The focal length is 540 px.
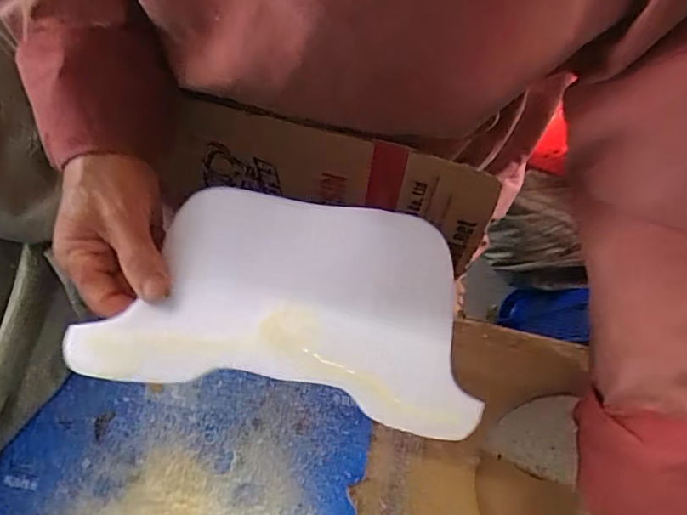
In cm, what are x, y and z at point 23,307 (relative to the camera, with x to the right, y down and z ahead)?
(-26.2, 4.1, 43.3)

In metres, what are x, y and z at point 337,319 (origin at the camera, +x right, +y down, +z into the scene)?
(-0.004, 0.040, 0.345)

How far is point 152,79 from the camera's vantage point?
0.382 metres

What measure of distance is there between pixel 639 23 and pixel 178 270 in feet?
0.932

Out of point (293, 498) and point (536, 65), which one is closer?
point (536, 65)

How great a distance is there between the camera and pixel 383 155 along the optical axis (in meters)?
0.449

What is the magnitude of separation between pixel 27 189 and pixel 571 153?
41.2cm

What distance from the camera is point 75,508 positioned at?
16.99 inches

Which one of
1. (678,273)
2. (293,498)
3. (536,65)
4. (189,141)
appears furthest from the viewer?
(189,141)

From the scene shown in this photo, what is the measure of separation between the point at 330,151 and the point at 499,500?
0.323 m

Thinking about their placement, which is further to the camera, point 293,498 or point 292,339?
point 293,498

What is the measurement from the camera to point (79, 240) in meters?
0.342

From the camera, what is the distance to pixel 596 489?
1.167 feet

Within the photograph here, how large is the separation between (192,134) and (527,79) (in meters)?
0.298

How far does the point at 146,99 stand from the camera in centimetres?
37.8

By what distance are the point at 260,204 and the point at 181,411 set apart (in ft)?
0.676

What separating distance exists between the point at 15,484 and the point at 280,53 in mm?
400

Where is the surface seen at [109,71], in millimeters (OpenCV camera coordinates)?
(-160, -127, 362)

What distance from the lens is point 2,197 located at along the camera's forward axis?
16.36 inches

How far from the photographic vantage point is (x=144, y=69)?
379 mm

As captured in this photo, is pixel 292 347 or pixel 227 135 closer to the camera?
pixel 292 347

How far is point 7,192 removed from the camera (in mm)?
418

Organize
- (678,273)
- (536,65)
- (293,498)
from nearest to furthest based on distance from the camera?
(536,65), (678,273), (293,498)
